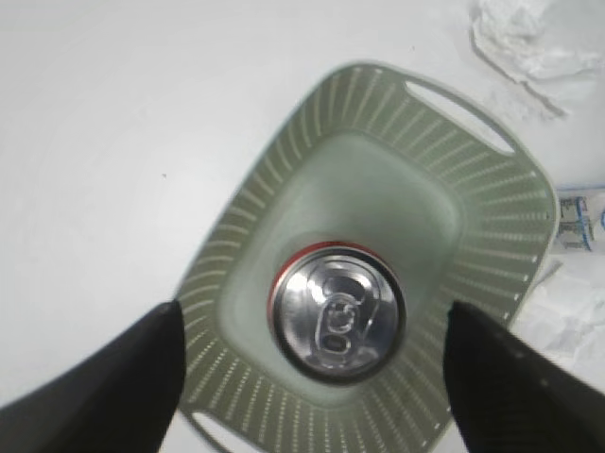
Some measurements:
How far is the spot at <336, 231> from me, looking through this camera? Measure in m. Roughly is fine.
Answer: 0.31
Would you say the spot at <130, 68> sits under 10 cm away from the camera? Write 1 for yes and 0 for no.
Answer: 0
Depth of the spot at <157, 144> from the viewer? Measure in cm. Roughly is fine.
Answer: 32
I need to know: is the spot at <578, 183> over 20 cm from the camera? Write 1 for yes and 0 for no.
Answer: 1
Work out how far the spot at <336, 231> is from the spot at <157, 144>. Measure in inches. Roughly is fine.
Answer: 5
